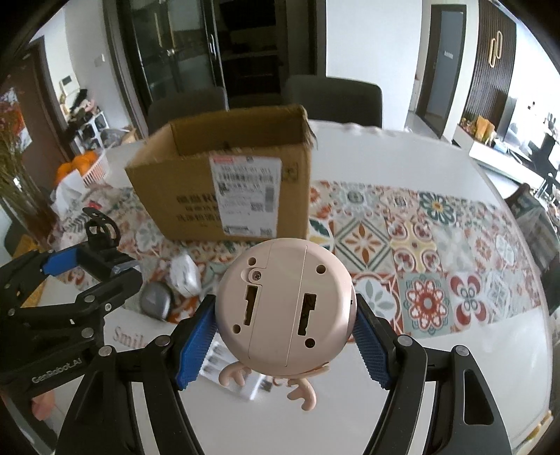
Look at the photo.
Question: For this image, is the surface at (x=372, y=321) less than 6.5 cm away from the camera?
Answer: no

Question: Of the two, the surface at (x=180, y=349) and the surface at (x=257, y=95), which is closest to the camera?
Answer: the surface at (x=180, y=349)

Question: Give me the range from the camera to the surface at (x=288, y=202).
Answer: 25.4 cm

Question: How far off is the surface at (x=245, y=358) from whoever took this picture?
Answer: 8.5 cm

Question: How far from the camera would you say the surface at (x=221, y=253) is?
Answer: 31.8 cm

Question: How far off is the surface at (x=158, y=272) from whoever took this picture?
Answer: 30.1 cm

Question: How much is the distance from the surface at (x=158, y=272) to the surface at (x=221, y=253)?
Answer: 11.1 cm

